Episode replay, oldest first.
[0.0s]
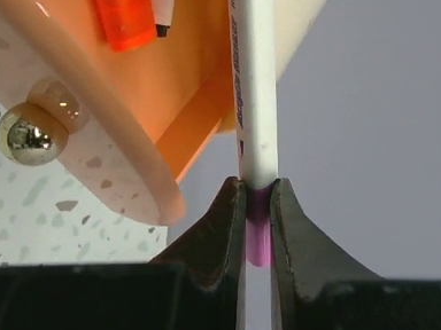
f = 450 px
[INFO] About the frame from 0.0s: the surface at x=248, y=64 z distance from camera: 12.2 centimeters
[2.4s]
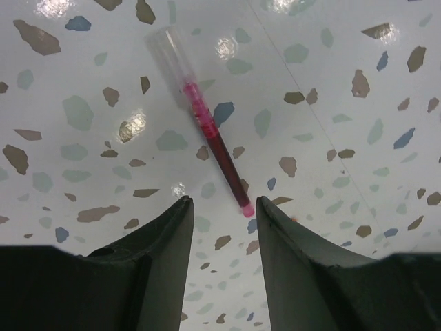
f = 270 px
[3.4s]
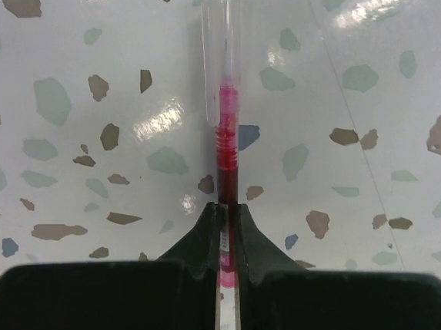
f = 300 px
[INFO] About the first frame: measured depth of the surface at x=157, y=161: 16.0 centimeters
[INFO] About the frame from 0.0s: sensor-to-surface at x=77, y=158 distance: 18.4 centimeters
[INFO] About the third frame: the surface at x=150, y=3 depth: 11.6 centimeters
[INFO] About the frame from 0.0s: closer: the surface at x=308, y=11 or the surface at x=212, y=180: the surface at x=308, y=11
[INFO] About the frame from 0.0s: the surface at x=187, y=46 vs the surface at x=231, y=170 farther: the surface at x=231, y=170
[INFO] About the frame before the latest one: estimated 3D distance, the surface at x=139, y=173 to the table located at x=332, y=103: 13.8 centimeters
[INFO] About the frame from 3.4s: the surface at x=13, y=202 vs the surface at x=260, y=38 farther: the surface at x=13, y=202
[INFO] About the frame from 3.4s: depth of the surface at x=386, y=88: 12.9 centimeters
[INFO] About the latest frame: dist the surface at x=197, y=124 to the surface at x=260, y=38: 4.5 centimeters
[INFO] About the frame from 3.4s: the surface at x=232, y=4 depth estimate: 11.4 centimeters
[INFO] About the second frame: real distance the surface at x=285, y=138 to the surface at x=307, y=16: 7.5 centimeters
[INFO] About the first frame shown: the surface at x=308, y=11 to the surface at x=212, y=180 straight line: 42.1 centimeters
